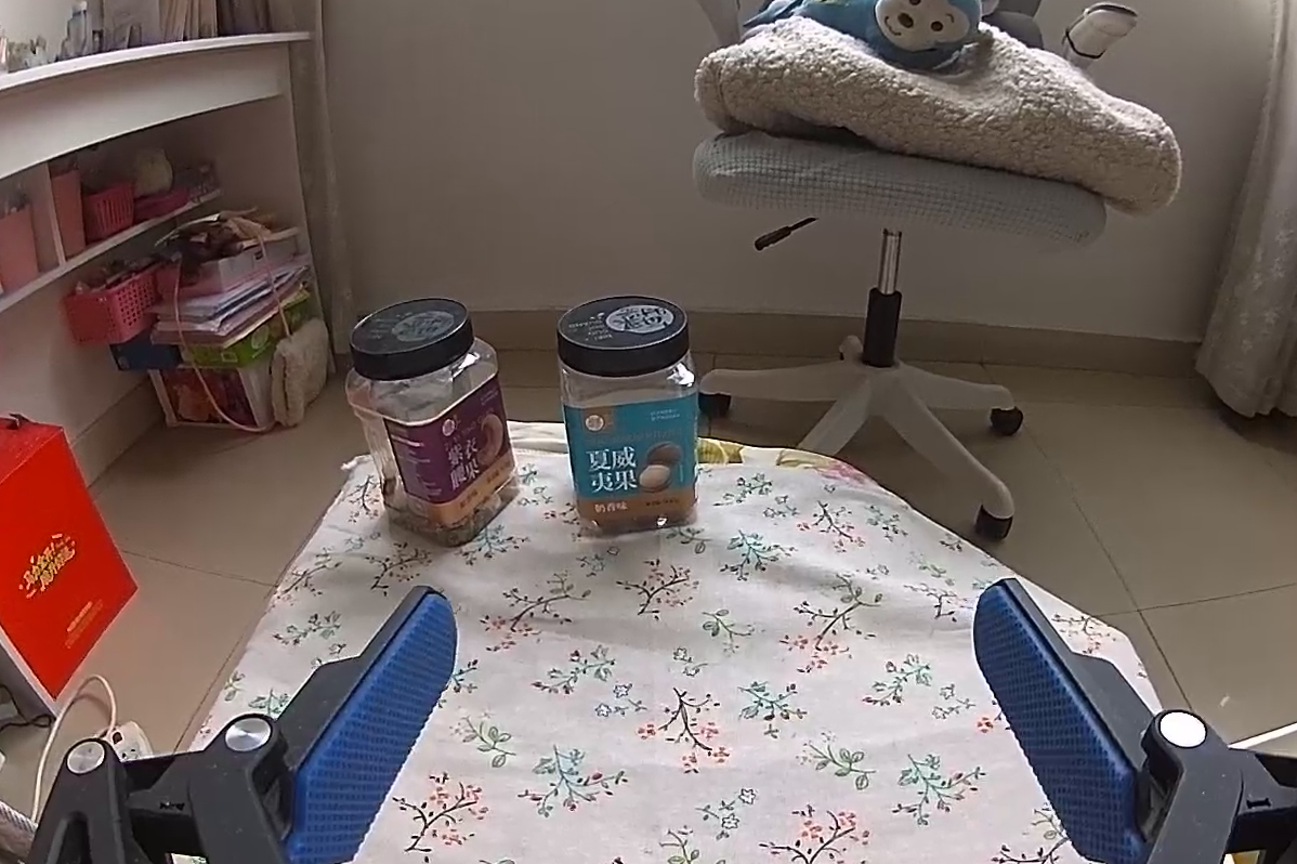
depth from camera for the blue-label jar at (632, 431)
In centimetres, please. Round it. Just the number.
46
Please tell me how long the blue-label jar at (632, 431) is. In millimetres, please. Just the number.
177
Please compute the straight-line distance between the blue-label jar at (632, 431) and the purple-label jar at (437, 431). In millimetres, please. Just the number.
137
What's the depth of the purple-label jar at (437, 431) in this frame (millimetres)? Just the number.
434
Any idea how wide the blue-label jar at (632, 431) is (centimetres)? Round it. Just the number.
9
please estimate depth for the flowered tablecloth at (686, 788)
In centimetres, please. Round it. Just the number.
32
